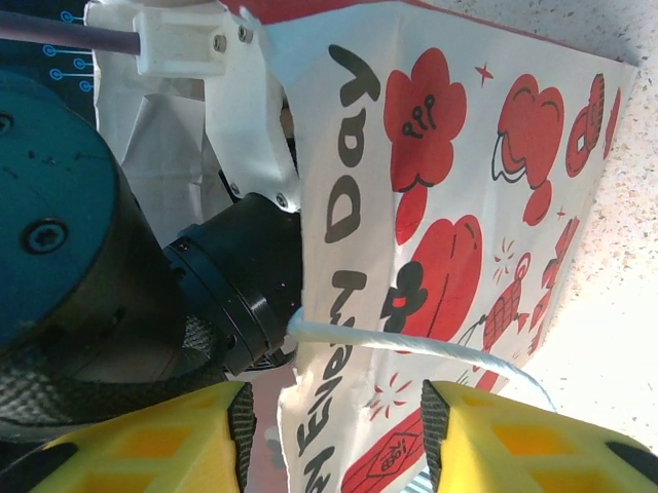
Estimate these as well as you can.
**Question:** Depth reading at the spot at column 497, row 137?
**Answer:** roughly 149 mm

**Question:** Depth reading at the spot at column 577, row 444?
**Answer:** roughly 62 mm

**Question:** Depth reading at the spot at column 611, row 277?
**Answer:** roughly 273 mm

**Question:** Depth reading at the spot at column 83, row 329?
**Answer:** roughly 64 mm

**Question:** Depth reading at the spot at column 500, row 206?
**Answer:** roughly 165 mm

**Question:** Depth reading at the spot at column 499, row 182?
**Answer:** roughly 159 mm

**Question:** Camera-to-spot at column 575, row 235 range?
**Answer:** roughly 260 mm

